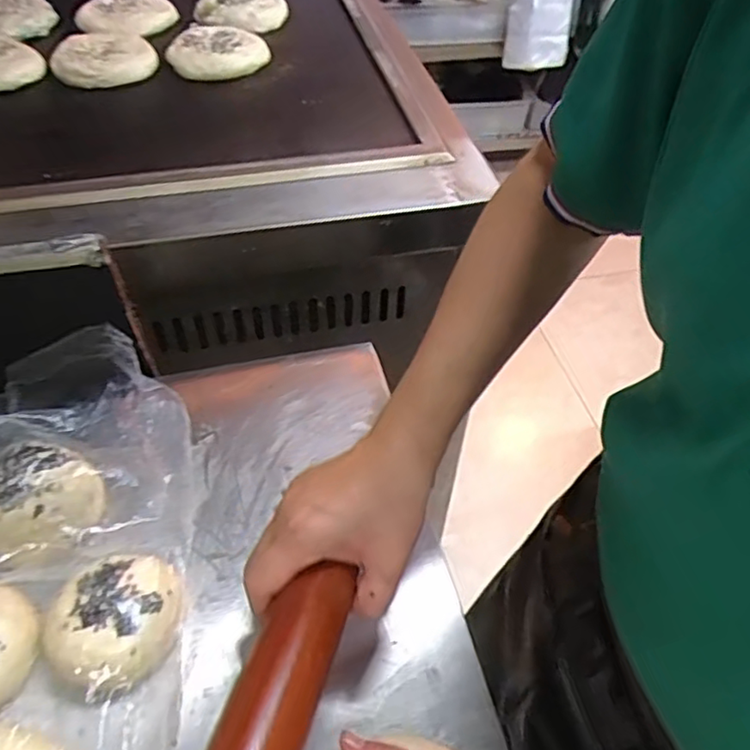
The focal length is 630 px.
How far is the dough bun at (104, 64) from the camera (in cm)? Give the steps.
Opposite edges: (49, 61), (159, 61)
Physical span ≈ 14.3 cm
Apparent span = 159 - 49 = 110 px
Depth = focal length · physical span / apparent span = 630 · 14.3 / 110 = 81.9 cm
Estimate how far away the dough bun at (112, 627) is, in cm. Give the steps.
Opposite edges: (113, 554), (113, 697)
Physical span ≈ 9.1 cm
Apparent span = 697 - 554 = 143 px
Depth = focal length · physical span / apparent span = 630 · 9.1 / 143 = 40.1 cm
